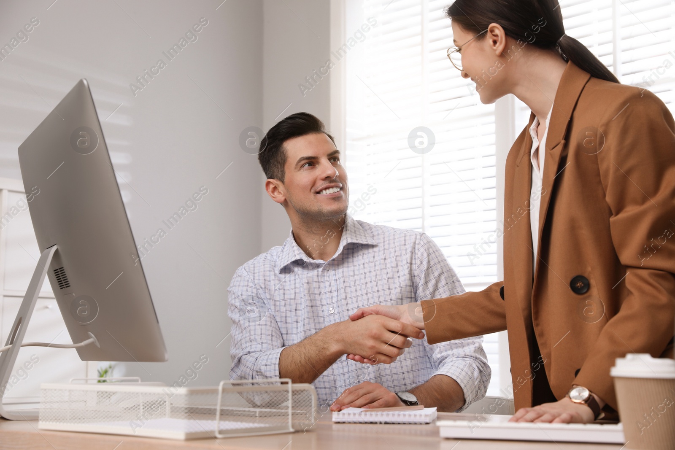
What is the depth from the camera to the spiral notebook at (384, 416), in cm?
97.4
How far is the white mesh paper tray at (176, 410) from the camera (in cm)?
77.5
